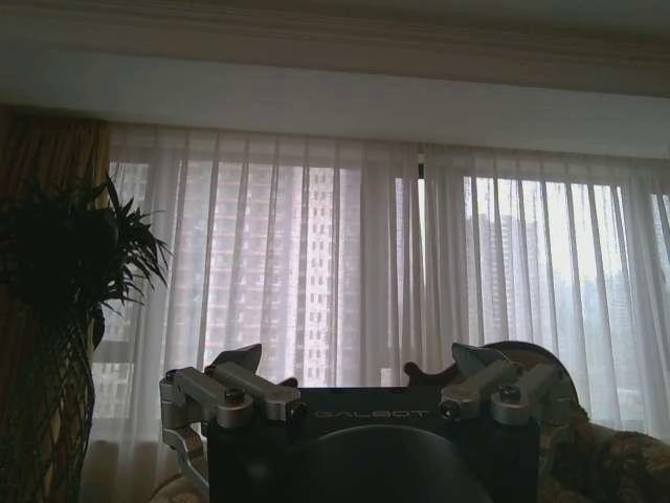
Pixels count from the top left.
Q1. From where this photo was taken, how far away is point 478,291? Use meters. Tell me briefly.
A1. 2.56 metres.

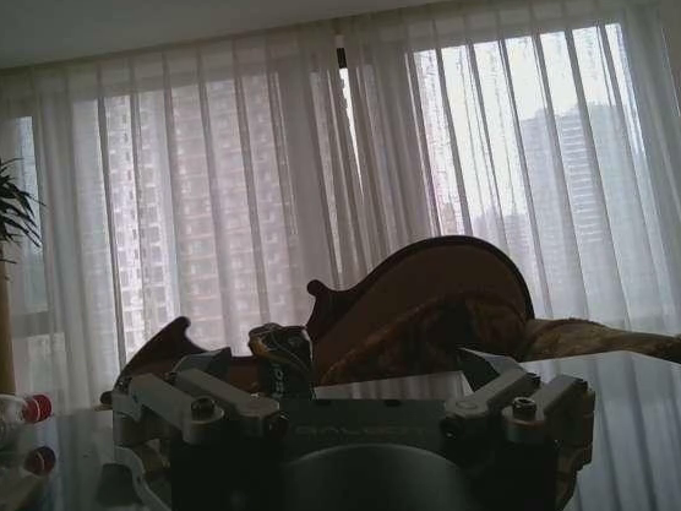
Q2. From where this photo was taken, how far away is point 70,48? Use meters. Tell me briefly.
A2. 2.24 metres.

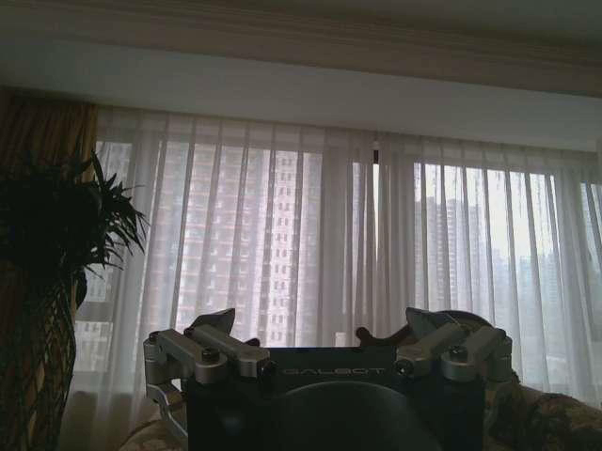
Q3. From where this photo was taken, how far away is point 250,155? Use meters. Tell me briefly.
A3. 2.56 metres.

